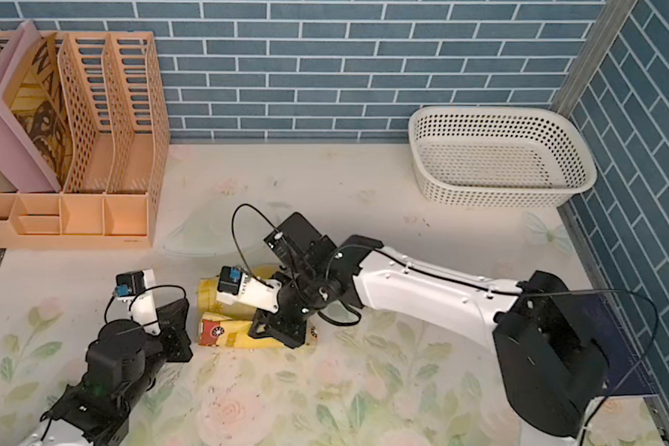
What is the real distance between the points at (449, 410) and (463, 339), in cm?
38.0
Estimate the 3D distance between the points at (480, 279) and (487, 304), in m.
0.036
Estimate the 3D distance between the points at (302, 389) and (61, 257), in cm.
51.3
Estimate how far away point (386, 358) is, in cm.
91.3
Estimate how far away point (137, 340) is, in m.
0.658
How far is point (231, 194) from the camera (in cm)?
113.3
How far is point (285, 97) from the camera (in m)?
1.173
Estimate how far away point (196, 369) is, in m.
0.904
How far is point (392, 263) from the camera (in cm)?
61.7
